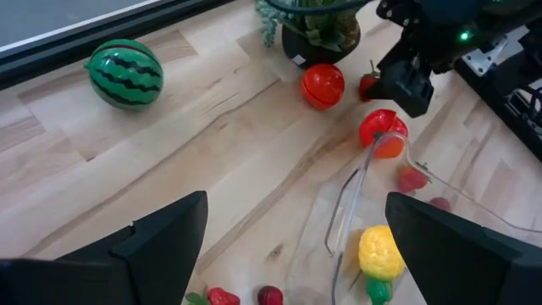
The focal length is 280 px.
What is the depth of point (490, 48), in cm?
27.0
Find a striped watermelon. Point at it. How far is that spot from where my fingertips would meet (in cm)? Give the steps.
Where the fingertips would meet: pixel (298, 203), depth ≈ 11.0 cm
Striped watermelon: pixel (125, 74), depth ≈ 23.1 cm
Forward = object depth - fingertip depth = 23.1 - 11.0 = 12.1 cm
Right of the fingertips ≈ -13.5 cm
Down from the fingertips ≈ -8.7 cm
Distance = √(forward² + right² + down²) = √(12.1² + (-13.5)² + (-8.7)²) = 20.1 cm
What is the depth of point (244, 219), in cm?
27.7
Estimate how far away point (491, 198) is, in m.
0.415
